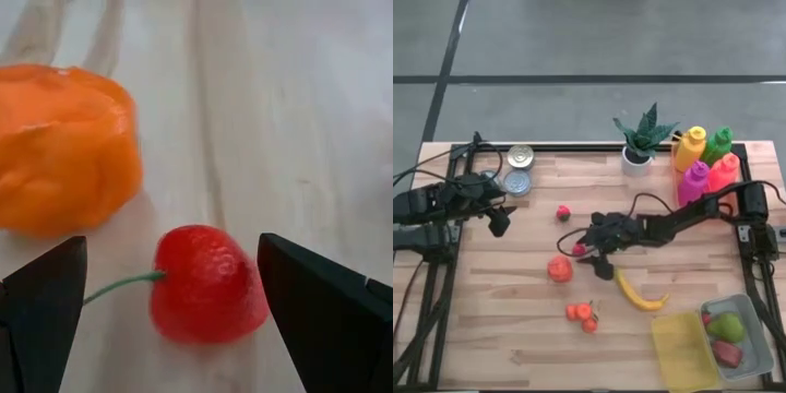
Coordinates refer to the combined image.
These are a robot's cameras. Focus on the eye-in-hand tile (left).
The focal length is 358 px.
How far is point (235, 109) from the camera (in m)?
0.195
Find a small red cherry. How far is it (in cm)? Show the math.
Pixel: (205, 286)
Edges: (209, 226), (209, 345)
Size in the image = 345 - 226 = 119 px
Real size ≈ 3.9 cm
Distance from the camera = focal length · real size / size in the image = 358 · 3.9 / 119 = 11.7 cm
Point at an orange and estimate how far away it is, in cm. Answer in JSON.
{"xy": [45, 148], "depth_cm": 11.5}
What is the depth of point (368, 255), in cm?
13.7
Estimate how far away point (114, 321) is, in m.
0.133
